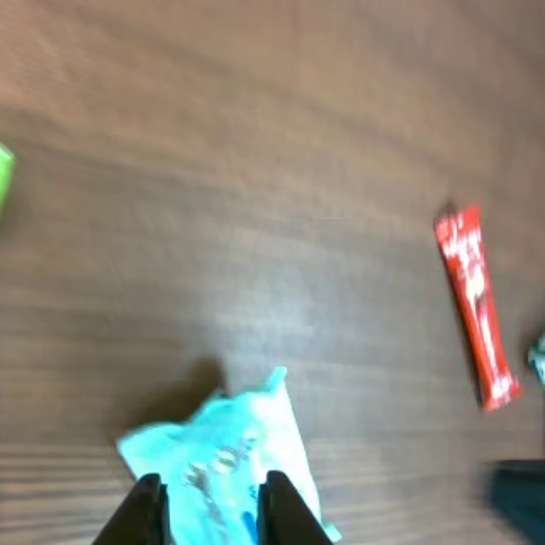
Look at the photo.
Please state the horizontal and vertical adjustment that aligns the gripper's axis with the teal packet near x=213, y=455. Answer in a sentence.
To center the teal packet near x=213, y=455 on the tool axis, the gripper moves 0.001 m left and 0.093 m down.
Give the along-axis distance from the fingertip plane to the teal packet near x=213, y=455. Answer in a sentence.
Along the tool axis, the teal packet near x=213, y=455 sits beyond the tool tip by 0.117 m.
